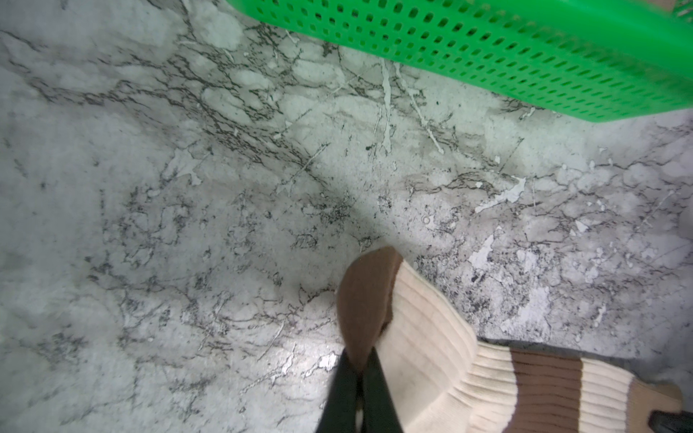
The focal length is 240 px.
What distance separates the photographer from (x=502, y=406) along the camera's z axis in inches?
6.66

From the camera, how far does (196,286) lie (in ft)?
0.462

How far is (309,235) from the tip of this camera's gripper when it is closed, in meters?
0.076

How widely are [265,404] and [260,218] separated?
0.106 meters

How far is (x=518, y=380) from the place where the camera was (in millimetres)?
173

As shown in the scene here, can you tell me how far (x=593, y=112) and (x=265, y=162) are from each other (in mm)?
221

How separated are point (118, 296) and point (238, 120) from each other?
0.114 metres

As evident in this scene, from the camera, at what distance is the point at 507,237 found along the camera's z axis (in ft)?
0.582

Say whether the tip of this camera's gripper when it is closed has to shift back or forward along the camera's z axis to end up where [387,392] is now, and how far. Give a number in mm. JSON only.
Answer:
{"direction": "back", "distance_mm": 26}

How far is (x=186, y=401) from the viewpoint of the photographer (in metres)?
0.140

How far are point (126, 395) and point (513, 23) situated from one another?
26.0 cm

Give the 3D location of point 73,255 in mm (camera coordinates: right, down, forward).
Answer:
(-151, 17, 130)

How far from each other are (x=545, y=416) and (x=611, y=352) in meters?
0.079

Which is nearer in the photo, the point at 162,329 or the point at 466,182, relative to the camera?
the point at 162,329

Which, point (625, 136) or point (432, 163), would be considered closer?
point (432, 163)

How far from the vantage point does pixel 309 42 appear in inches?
6.01

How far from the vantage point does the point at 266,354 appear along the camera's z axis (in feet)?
0.484

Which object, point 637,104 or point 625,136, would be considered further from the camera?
point 625,136

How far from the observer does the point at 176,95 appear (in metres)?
0.139

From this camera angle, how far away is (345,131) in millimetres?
156

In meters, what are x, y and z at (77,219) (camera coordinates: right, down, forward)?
(-0.150, -0.001, 0.131)

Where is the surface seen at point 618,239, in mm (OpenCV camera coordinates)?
(214, 14, 195)

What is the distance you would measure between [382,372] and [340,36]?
15.9 centimetres

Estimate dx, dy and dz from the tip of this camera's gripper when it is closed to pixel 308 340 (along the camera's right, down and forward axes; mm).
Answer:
(-29, 20, 57)

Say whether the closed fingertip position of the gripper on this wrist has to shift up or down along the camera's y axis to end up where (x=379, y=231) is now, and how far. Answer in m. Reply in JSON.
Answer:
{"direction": "up", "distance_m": 0.044}
